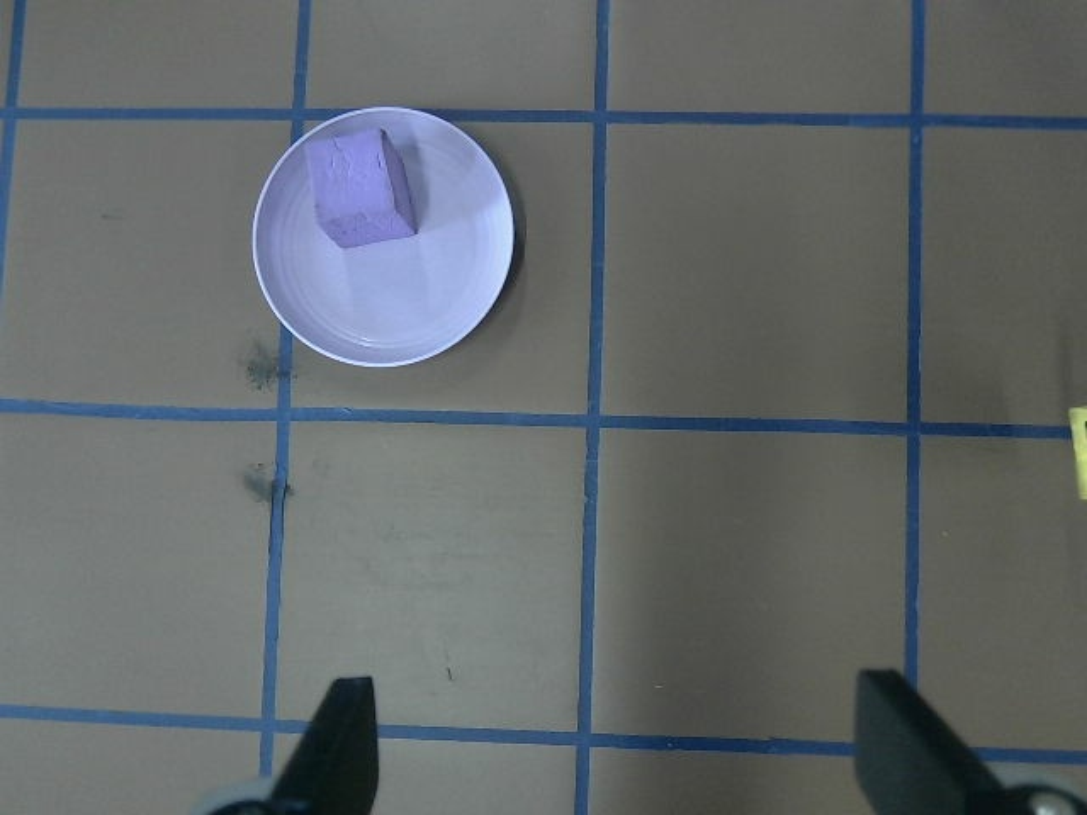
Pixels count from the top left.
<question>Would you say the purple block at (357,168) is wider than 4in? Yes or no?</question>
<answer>no</answer>
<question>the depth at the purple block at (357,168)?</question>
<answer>The depth is 55.5cm.</answer>
